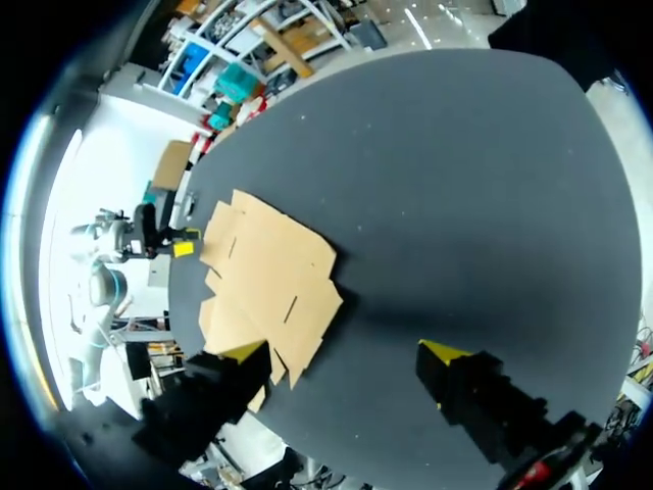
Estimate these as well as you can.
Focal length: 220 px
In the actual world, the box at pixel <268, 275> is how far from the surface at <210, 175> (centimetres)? 46.2 cm
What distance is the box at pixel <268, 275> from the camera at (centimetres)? 30.4 cm
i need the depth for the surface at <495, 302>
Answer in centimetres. 15.5 cm
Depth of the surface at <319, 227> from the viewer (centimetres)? 26.7 cm
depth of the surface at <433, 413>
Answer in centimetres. 16.5 cm
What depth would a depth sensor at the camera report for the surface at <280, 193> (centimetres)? 31.8 cm
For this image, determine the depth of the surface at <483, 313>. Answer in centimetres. 16.0 cm
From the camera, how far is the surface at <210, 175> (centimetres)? 52.2 cm
